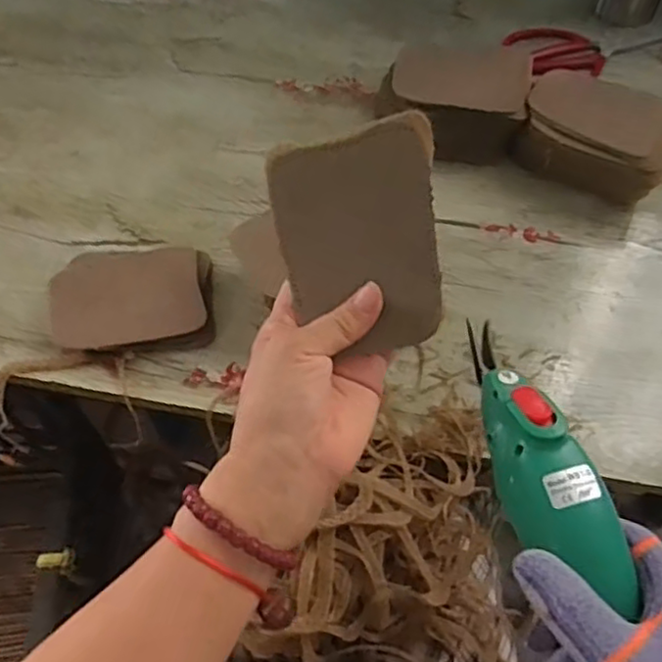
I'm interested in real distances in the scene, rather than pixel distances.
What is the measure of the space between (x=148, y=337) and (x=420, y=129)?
0.267 m

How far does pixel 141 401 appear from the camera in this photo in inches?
19.82

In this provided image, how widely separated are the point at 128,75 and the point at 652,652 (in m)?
0.691

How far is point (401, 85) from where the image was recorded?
630 millimetres

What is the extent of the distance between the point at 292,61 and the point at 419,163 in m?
0.429

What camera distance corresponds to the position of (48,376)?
511 mm

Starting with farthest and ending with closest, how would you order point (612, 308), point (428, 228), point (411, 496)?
point (612, 308)
point (411, 496)
point (428, 228)

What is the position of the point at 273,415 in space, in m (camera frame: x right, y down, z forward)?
(-0.027, 0.040, 0.321)

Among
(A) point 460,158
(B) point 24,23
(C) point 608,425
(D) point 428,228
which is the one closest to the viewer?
(D) point 428,228

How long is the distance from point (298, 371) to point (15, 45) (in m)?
0.626

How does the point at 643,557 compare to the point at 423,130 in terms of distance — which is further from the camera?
the point at 423,130

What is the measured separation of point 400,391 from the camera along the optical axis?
51.5cm

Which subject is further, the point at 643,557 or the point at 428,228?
the point at 428,228

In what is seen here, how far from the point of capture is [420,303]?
0.354m

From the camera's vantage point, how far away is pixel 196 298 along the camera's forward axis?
0.529 metres

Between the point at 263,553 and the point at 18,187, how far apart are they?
467mm

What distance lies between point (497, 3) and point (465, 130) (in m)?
0.272

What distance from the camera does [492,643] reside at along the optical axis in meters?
0.445

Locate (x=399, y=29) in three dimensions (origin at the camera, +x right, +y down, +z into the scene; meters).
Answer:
(0.076, -0.338, 0.757)

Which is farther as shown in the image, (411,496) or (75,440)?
(75,440)

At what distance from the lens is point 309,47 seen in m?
0.735

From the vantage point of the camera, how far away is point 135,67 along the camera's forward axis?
2.380ft

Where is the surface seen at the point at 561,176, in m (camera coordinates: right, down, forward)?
(0.210, -0.141, 0.615)
